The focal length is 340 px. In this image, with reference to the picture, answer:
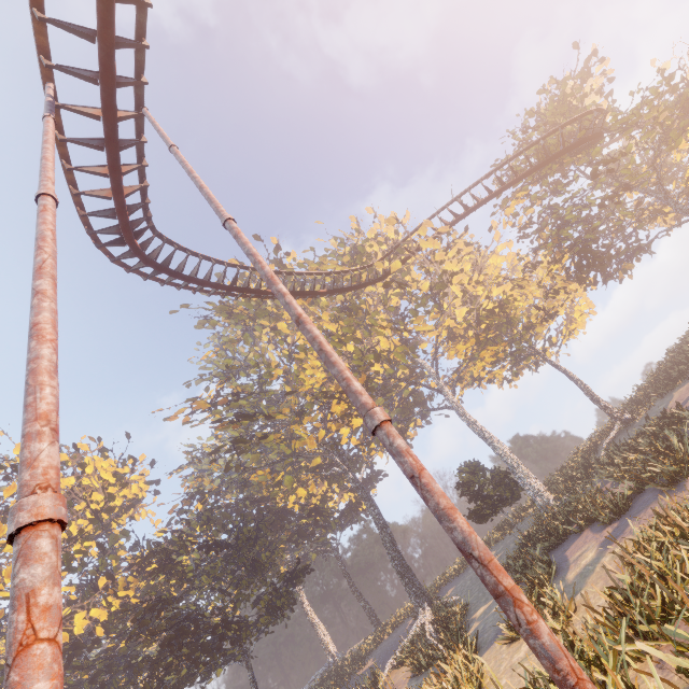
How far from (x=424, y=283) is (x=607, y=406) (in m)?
19.0

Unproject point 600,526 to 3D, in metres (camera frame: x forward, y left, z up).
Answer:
(15.76, -11.70, -8.35)

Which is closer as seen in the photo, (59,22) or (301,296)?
(59,22)

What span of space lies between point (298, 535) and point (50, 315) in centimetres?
4400

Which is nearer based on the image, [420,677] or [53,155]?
[53,155]

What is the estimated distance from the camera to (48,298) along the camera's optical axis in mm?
2639

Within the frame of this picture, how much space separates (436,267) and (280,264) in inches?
872

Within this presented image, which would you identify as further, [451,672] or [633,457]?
[633,457]

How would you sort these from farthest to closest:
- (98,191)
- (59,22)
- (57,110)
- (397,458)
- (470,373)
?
(470,373), (98,191), (57,110), (59,22), (397,458)

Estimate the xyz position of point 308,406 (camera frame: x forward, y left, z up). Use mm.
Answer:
(28547, 2989, -5130)

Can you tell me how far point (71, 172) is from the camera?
10.7 m

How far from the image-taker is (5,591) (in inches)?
999

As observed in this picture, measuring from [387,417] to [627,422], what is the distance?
33954 millimetres

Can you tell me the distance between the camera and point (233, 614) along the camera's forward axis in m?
26.9

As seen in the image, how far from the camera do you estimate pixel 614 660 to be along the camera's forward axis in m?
5.88

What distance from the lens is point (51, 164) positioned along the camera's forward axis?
467 centimetres

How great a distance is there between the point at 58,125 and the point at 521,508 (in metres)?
40.3

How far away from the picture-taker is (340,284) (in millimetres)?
26516

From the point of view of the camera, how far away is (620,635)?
6.34 metres

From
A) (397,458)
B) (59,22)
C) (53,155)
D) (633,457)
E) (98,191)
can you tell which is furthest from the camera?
(633,457)

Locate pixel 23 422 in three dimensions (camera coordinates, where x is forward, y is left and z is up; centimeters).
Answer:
(187, 175, -42)

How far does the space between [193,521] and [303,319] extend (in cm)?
3770

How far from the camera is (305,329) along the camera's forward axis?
11.5ft
